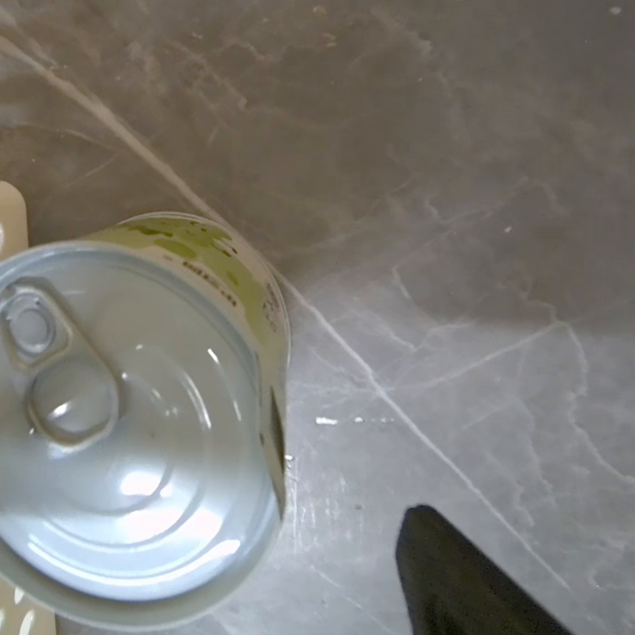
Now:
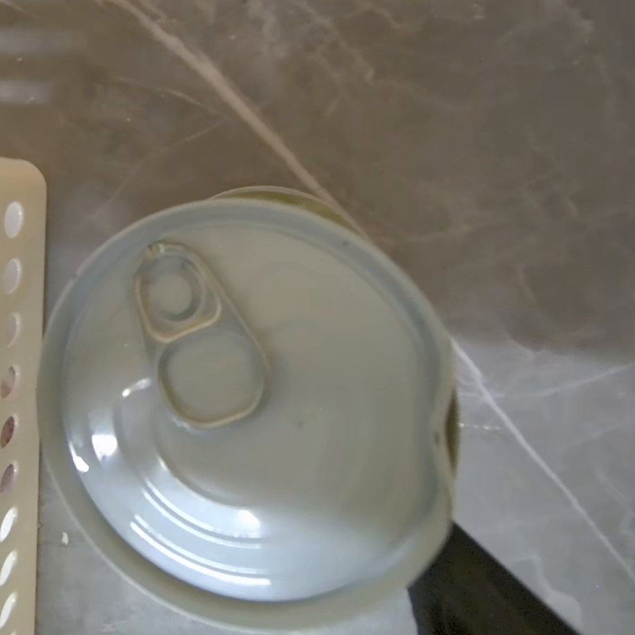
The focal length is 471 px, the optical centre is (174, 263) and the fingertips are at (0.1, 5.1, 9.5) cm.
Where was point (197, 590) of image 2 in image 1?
[93, 598]
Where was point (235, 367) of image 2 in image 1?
[90, 390]
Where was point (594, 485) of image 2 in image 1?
[485, 466]
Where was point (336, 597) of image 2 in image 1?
[207, 590]
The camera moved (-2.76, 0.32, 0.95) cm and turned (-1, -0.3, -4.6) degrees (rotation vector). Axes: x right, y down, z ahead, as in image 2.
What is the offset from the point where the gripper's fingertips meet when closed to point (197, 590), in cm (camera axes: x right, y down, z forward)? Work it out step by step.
In image 1: (93, 598)
Lens distortion: small
Corrected for the turn = (93, 598) rotated by (1, 0.3, 4.6) degrees = (71, 578)
Shift in x = 71 - 197 = -126 px
Pixels from centre = 71 - 174 = -103 px
Depth = (focal length * move right - pixels from centre * move ahead) / shift = (471 * (-2.76) - (-103) * 0.95) / (-126) = (-1299.96 - (-97.85)) / (-126) = -1202.11 / (-126) = 9.5 cm
Right of the camera ~ 0.4 cm
Down from the camera ~ 6.2 cm
Offset = (right, down, depth) - fingertips = (0.4, 6.2, 9.5) - (0.1, 5.1, 9.5) = (0.3, 1.1, 0.0) cm
Is that point where the fingertips would close? maybe
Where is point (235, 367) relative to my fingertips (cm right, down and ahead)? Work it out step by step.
In image 1: (90, 390)
Lens distortion: small
Corrected for the turn = (90, 390) rotated by (1, 0.3, 4.6) degrees = (83, 374)
Shift in x = 83 - 235 = -152 px
Pixels from centre = 83 - 174 = -91 px
Depth = (focal length * move right - pixels from centre * move ahead) / shift = (471 * (-2.76) - (-91) * 0.95) / (-152) = (-1299.96 - (-86.45)) / (-152) = -1213.51 / (-152) = 8.0 cm
Right of the camera = (x - centre x) * depth / focal length = (235 - 174) * 8.0 / 471 = 1.0 cm
Down from the camera = (y - centre y) * depth / focal length = (367 - 263) * 8.0 / 471 = 1.8 cm
Offset = (right, down, depth) - fingertips = (1.0, 1.8, 8.0) - (0.1, 5.1, 9.5) = (0.9, -3.3, -1.5) cm
Is that point where the fingertips would close? no
